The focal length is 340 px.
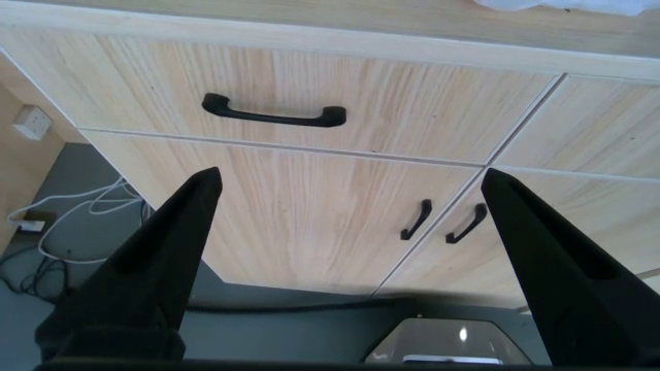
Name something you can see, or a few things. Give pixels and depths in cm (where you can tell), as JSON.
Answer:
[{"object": "white scrap", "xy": [562, 4]}, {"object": "black handle", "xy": [274, 119], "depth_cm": 29.4}]

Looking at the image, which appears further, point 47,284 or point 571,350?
point 47,284

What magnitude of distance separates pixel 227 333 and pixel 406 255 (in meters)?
0.573

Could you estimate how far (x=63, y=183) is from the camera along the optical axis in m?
1.065

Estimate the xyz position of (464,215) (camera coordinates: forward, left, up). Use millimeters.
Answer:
(466, -183, -35)

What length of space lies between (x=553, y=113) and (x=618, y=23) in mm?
73

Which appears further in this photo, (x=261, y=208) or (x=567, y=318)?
(x=261, y=208)

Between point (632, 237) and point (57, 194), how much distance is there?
1393 millimetres

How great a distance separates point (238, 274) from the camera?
85.2 centimetres

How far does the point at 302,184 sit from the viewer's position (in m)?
0.423

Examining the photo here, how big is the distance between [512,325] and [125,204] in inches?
47.95

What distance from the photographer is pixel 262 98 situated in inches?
11.62

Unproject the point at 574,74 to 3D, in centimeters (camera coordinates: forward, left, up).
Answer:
(25.1, -18.0, 8.5)

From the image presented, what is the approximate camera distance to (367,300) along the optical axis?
972 millimetres

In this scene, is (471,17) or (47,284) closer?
(471,17)

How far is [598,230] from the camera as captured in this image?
48.2 cm

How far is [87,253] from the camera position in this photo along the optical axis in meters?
0.982

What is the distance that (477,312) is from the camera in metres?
1.015
